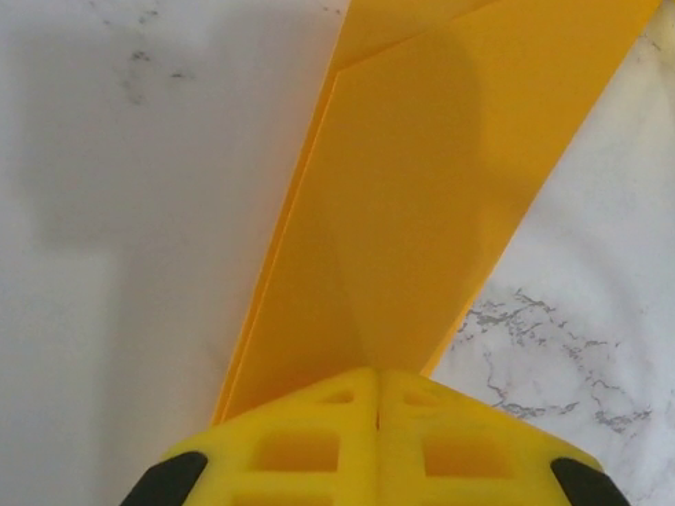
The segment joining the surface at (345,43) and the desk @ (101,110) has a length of 3.9 centimetres.
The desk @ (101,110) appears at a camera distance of 6.9 centimetres.
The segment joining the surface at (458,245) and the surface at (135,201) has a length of 5.9 centimetres.
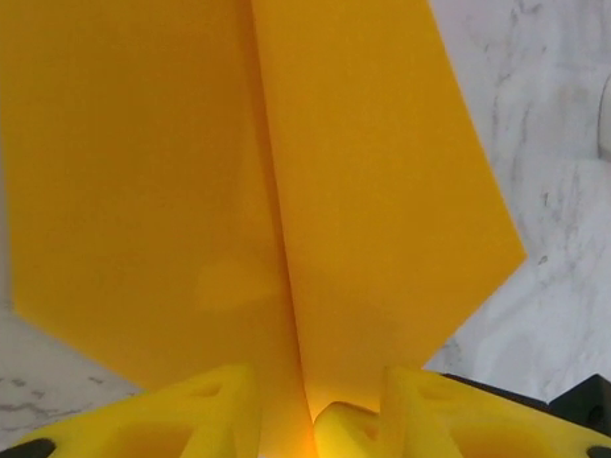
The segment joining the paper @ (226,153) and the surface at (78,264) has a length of 3.9 centimetres.
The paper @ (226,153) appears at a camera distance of 11.5 centimetres.
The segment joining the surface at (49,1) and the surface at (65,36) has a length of 0.5 centimetres.
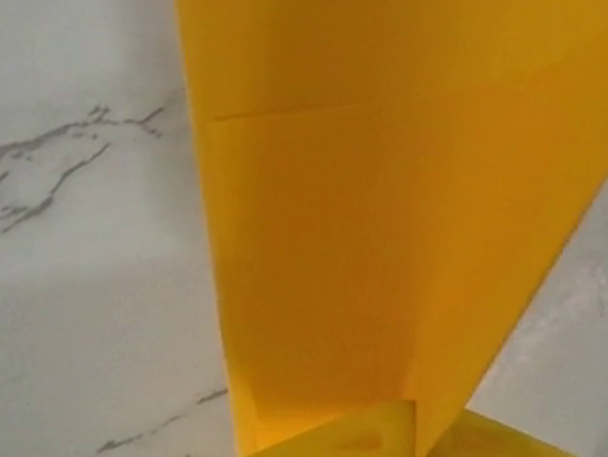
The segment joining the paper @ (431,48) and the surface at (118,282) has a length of 4.8 centimetres.
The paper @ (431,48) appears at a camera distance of 9.3 centimetres.
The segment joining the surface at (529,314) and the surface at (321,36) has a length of 4.8 centimetres.
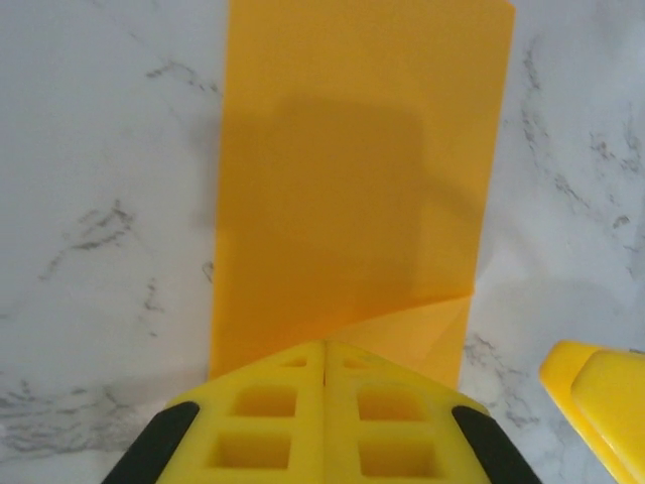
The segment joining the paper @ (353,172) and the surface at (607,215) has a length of 14.8 centimetres.
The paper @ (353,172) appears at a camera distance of 11.5 centimetres.
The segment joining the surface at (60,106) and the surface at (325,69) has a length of 6.3 centimetres.
